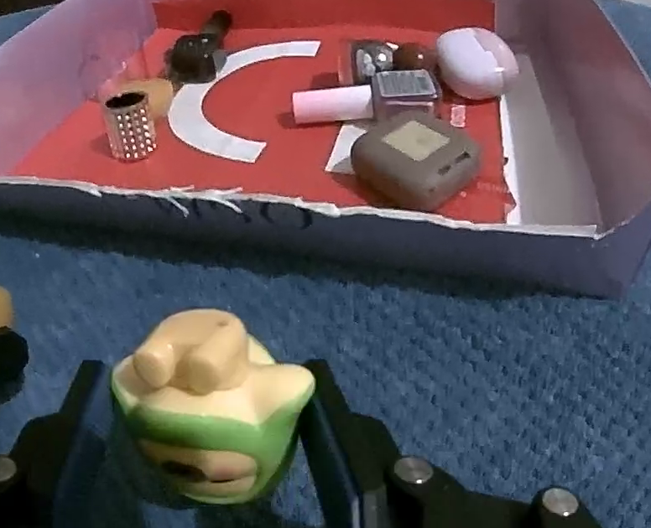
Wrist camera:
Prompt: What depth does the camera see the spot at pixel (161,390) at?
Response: 9.6 cm, roughly.

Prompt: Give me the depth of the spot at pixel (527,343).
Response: Somewhere near 17.4 cm.

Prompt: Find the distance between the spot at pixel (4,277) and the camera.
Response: The depth is 20.3 cm.

